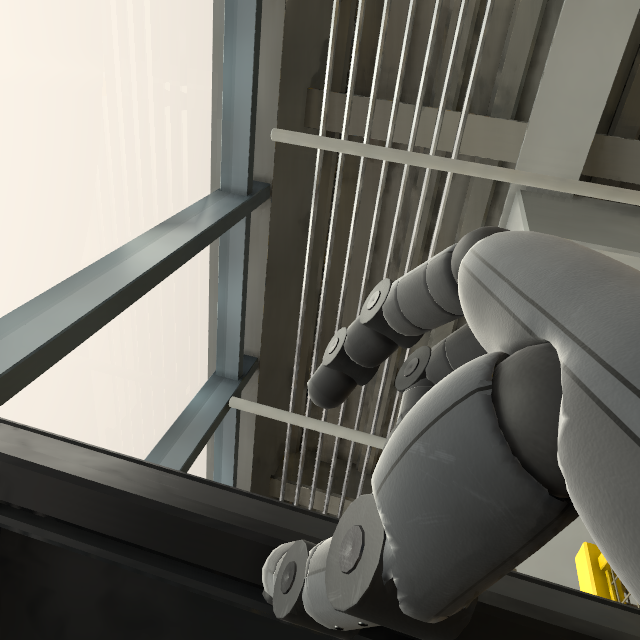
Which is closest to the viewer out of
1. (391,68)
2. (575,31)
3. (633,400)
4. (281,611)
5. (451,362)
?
(633,400)

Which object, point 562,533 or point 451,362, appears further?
point 562,533

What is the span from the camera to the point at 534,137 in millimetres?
2225

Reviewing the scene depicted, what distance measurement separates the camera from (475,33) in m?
2.695

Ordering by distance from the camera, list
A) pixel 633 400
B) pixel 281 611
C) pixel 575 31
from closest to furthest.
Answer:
pixel 633 400
pixel 281 611
pixel 575 31

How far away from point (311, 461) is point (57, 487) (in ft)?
13.542

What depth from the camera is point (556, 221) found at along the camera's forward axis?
1980mm

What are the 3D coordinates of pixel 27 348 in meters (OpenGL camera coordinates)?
(-0.624, -0.061, -1.154)

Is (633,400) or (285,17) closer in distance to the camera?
(633,400)

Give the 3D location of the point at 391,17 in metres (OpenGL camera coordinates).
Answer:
(0.356, 1.508, -2.697)

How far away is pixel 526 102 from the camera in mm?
2775

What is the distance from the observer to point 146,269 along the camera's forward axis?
154.1cm

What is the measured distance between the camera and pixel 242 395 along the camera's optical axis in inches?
119.24

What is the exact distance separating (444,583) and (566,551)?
3.096 metres

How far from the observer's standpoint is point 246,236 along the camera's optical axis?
2325 mm

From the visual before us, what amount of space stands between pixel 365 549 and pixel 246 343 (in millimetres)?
2782

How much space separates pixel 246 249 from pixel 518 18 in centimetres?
169.9

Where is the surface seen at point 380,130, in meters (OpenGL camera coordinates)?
(0.290, 0.908, -2.592)

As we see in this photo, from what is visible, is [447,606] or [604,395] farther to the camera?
[447,606]

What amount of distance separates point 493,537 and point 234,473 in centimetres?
309.2

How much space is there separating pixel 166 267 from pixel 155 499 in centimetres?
153.8

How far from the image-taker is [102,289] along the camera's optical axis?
141.2 cm

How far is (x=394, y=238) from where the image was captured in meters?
2.405
